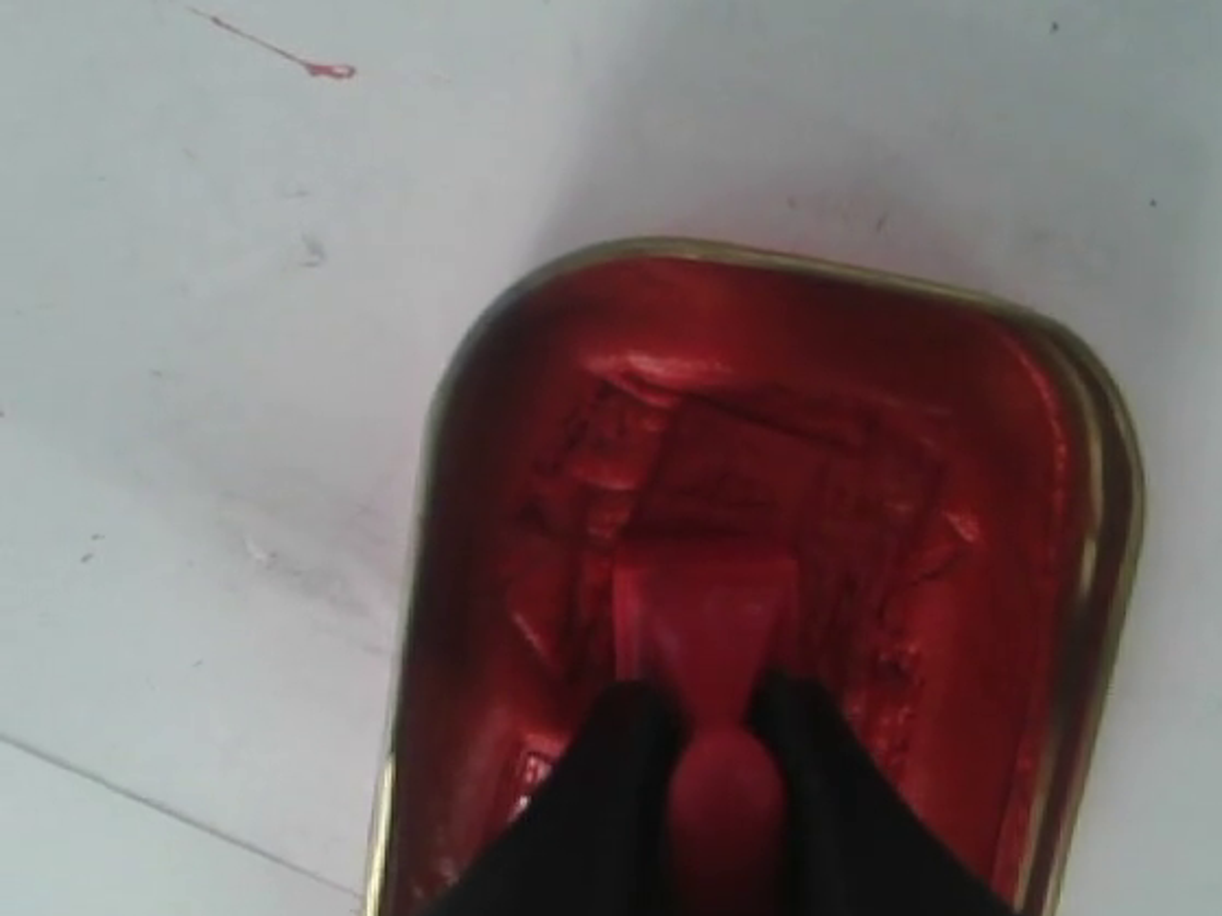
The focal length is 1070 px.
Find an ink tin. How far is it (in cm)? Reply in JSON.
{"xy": [1109, 503], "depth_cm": 13.6}
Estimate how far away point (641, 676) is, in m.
0.110
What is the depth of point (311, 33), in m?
0.119
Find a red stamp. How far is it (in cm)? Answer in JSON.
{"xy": [700, 619], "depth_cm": 10.7}
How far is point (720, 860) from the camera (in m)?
0.094
